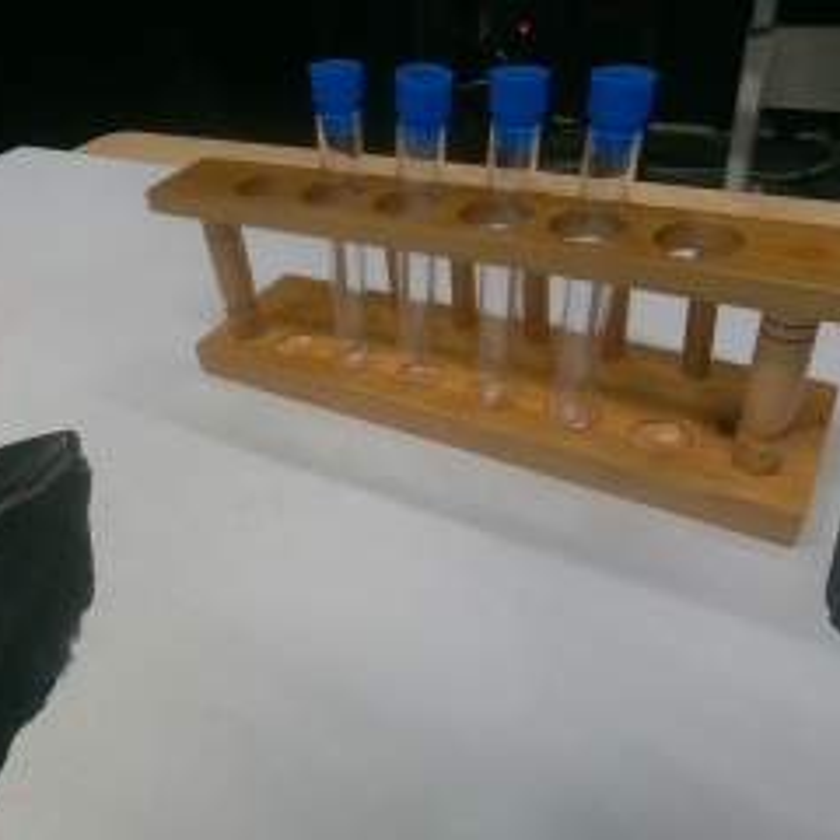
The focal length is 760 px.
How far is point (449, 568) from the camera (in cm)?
23.6
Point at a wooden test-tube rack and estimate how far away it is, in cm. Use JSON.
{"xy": [705, 442], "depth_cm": 24.5}
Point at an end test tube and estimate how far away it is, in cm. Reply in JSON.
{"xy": [621, 85], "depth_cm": 19.1}
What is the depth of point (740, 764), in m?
0.18
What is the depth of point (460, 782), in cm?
18.4
